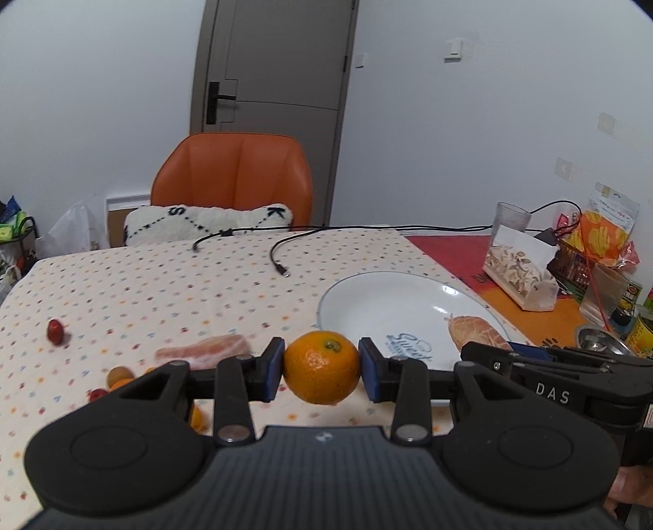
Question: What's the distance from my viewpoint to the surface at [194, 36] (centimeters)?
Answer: Roughly 109.9 centimeters

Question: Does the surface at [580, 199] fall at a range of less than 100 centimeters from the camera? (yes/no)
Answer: Yes

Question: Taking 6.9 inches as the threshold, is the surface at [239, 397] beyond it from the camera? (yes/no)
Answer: No

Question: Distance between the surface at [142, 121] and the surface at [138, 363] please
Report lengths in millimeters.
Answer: Roughly 1516 millimeters

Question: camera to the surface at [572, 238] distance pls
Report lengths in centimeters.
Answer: Roughly 56.4 centimeters

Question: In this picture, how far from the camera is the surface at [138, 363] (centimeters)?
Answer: Roughly 23.6 centimeters

